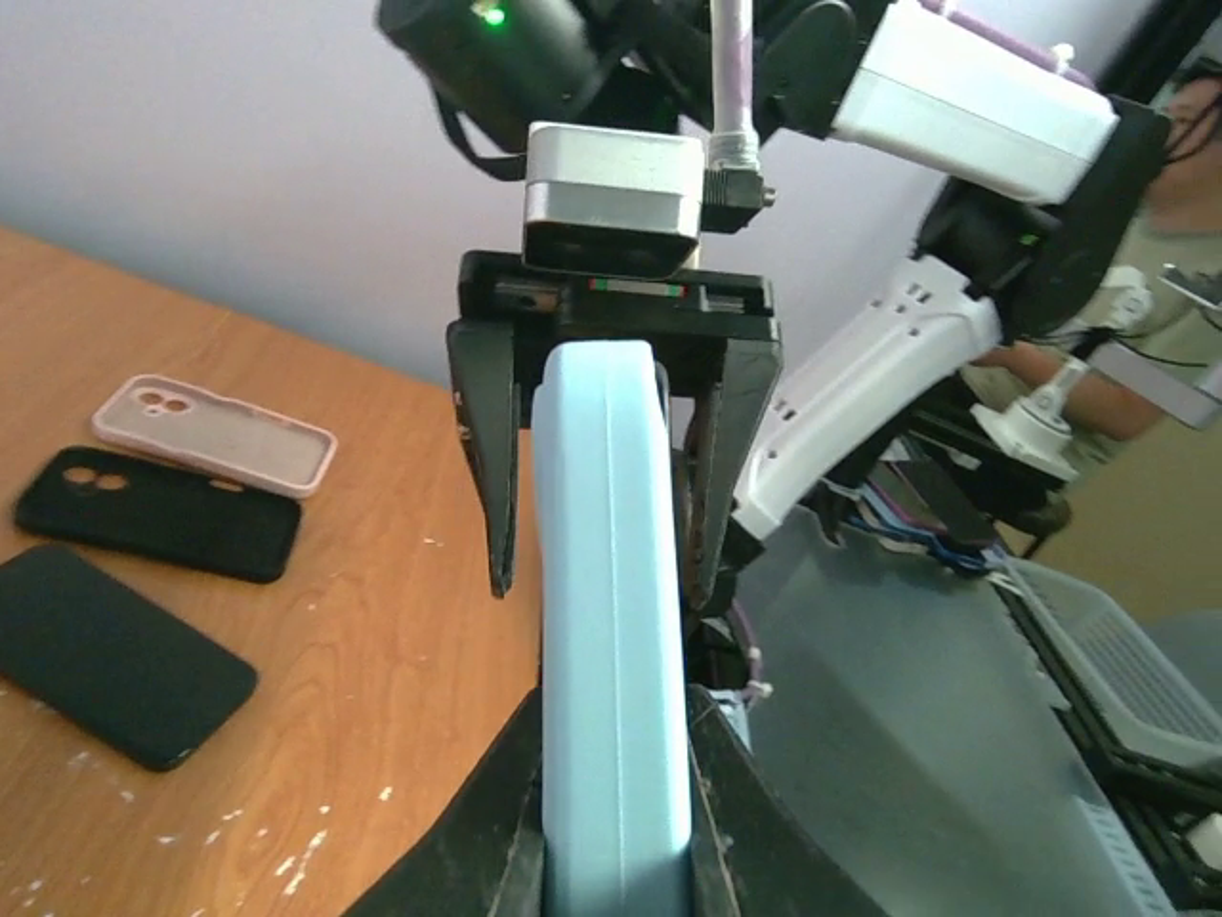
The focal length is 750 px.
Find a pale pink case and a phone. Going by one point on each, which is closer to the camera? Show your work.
Pale pink case: at (159, 415), depth ~ 53.8 cm
Phone: at (90, 648), depth ~ 37.9 cm
Compare the depths: 37.9 < 53.8
Answer: phone
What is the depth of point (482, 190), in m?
0.687
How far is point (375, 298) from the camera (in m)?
0.738
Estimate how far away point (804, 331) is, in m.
0.762
